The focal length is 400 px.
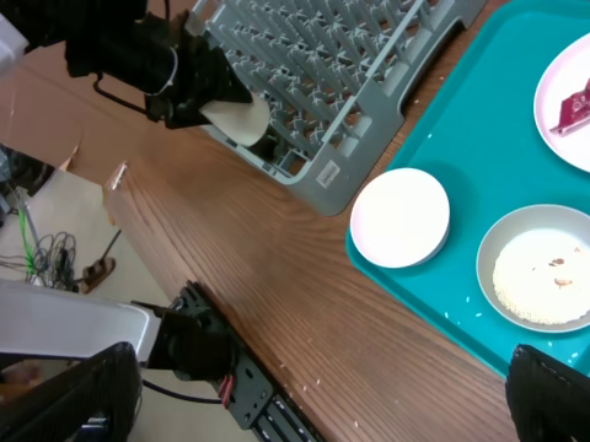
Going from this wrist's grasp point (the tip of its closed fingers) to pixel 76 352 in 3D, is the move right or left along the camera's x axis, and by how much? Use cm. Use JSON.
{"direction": "left", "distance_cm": 21.1}

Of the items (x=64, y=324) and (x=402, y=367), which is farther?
(x=402, y=367)

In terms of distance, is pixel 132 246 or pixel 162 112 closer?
pixel 162 112

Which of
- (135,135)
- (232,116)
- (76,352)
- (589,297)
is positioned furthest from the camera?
(135,135)

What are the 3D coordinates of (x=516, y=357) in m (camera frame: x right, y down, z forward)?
(0.051, 0.032, 0.089)

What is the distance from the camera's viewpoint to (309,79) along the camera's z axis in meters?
0.673

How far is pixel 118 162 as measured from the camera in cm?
92.0

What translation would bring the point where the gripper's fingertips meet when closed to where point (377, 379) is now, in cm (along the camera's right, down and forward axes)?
(9.0, 15.0, 36.1)

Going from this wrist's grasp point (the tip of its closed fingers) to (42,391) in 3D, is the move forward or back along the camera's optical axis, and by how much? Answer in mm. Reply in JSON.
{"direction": "back", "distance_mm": 23}

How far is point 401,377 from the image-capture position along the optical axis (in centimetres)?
44.2

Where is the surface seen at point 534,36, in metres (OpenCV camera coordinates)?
(0.298, -0.231, 0.473)

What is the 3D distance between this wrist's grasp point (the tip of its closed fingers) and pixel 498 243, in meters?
0.367

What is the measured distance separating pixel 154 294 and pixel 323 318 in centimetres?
172.4

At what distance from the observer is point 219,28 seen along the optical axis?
816 mm

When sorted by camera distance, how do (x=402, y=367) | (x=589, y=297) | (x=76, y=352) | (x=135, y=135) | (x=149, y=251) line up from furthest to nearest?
(x=135, y=135) > (x=149, y=251) > (x=402, y=367) > (x=76, y=352) > (x=589, y=297)

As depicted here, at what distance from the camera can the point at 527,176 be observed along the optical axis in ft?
1.406

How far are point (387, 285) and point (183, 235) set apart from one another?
1.359 ft

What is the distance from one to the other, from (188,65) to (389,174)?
0.260 m

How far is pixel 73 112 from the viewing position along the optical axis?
0.811 m

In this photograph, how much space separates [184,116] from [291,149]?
0.187 metres

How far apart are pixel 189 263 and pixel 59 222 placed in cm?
281.6

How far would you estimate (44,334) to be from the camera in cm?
36.5

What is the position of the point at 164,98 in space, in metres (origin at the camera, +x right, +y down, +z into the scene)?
(-0.147, -0.139, 0.460)

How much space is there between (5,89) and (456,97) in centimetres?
75.8

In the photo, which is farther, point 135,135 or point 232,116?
point 135,135

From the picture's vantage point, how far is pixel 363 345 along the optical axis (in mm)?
480

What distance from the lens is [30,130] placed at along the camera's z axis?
2.565 feet
